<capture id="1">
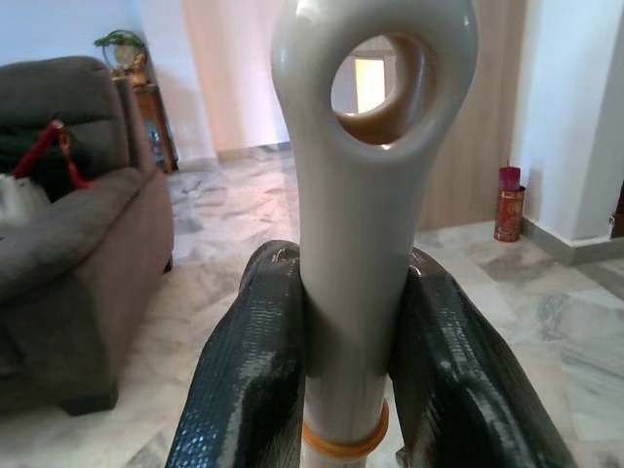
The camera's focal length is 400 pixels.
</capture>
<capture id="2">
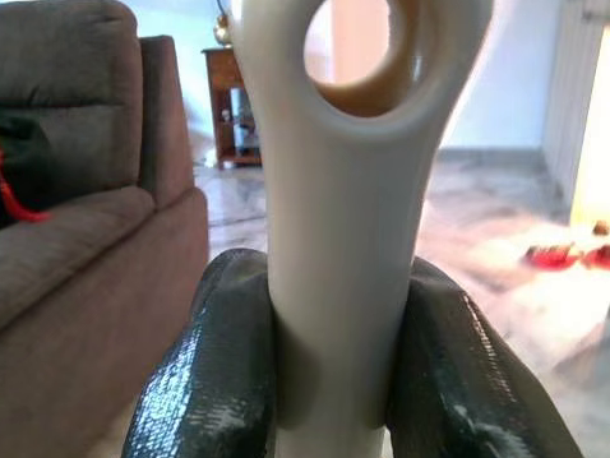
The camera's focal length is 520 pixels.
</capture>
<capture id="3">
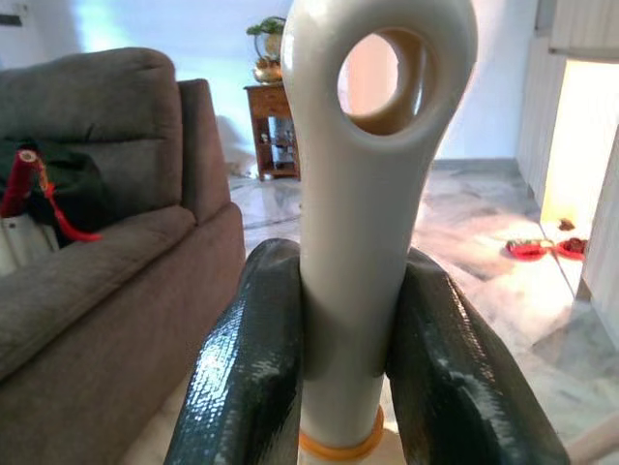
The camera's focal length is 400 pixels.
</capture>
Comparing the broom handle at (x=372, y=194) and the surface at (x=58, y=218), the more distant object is the surface at (x=58, y=218).
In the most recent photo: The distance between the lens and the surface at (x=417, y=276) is seventy-six millimetres.
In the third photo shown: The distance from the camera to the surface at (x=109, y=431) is eight hundred twelve millimetres.
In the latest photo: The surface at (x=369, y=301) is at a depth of seventy-two millimetres.
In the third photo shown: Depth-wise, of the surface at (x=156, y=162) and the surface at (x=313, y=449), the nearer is the surface at (x=313, y=449).
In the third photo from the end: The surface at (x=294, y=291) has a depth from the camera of sixty-eight millimetres.
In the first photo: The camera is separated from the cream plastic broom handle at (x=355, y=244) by sixty-six millimetres.
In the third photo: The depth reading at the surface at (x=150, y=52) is nine hundred two millimetres.
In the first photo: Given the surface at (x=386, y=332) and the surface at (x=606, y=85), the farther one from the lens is the surface at (x=606, y=85).
